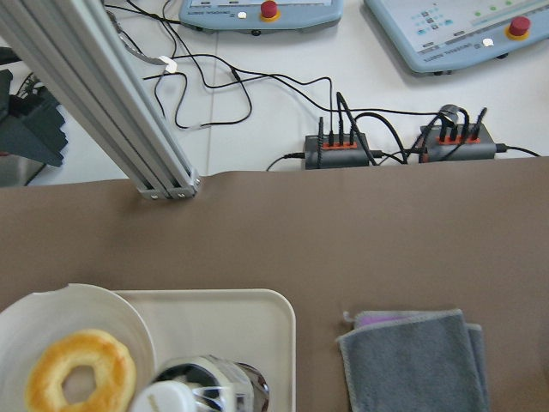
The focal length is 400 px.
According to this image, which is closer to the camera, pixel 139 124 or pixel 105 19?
pixel 105 19

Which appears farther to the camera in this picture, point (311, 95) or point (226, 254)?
point (311, 95)

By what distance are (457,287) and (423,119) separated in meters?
0.30

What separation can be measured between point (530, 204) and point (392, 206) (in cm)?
15.1

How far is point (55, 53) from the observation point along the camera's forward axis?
0.27 meters

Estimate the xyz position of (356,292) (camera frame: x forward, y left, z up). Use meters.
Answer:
(0.422, -0.086, -0.093)

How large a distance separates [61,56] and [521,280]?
0.46 metres

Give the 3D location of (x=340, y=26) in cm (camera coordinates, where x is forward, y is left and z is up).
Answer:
(71.5, -11.8, 32.2)

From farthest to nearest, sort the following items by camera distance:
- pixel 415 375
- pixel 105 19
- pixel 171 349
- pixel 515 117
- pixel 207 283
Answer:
1. pixel 515 117
2. pixel 207 283
3. pixel 171 349
4. pixel 415 375
5. pixel 105 19

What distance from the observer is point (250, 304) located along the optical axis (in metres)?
0.42

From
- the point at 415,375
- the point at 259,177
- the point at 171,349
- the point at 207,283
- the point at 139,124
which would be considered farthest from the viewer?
the point at 259,177

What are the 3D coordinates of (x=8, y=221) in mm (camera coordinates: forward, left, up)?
(501, 339, -22)

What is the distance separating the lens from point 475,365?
1.231ft

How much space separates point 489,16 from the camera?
2.139 ft

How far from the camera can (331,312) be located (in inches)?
16.39

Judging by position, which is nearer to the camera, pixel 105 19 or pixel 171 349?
pixel 105 19

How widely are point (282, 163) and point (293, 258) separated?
0.21 metres

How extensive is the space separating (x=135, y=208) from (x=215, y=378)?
30.2 centimetres

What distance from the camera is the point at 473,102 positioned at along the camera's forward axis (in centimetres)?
61.9

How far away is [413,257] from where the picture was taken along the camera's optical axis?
431 mm

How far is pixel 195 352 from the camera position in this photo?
0.41m

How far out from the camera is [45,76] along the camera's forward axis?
287 mm

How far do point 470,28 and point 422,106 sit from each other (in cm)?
15.9
